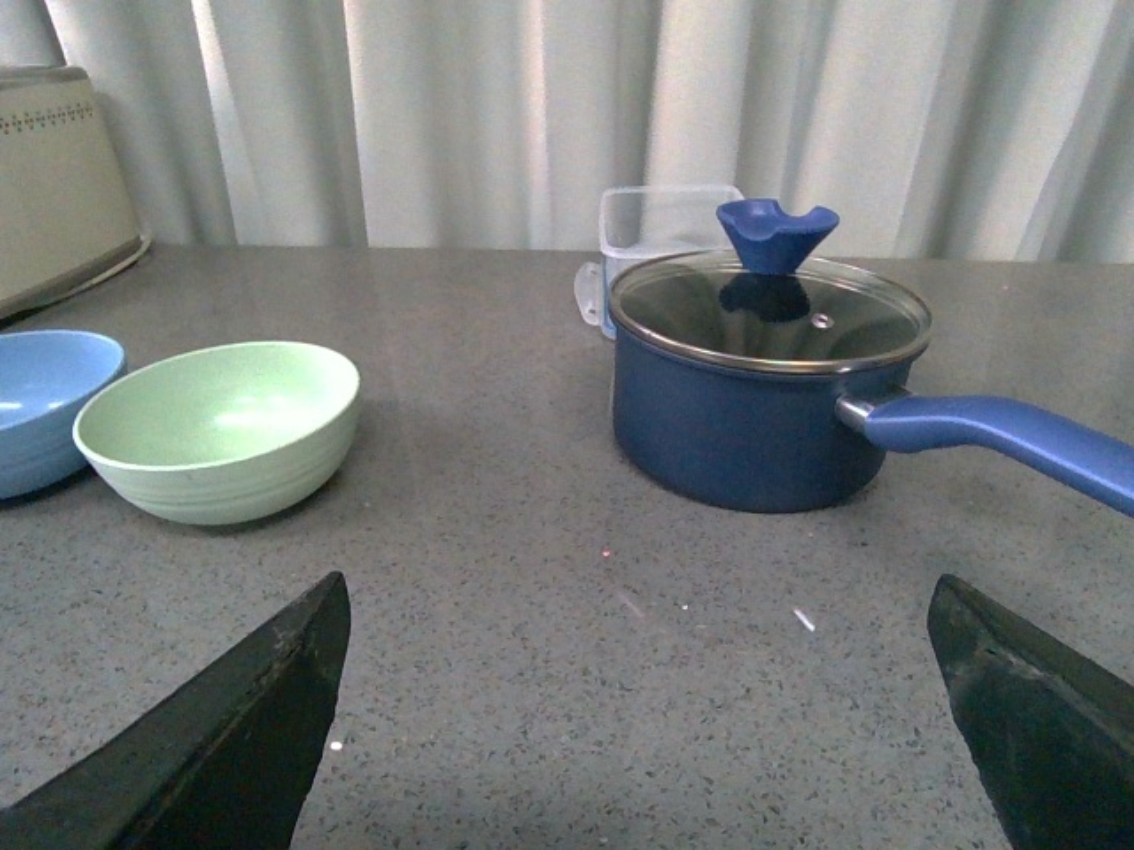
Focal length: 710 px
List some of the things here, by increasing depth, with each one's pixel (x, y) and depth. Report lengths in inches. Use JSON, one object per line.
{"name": "blue pot with lid", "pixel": [762, 374], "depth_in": 12.6}
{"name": "light green bowl", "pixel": [241, 432], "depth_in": 16.4}
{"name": "light blue bowl", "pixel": [46, 378], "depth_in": 17.4}
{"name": "clear plastic container", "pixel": [636, 224], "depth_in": 29.1}

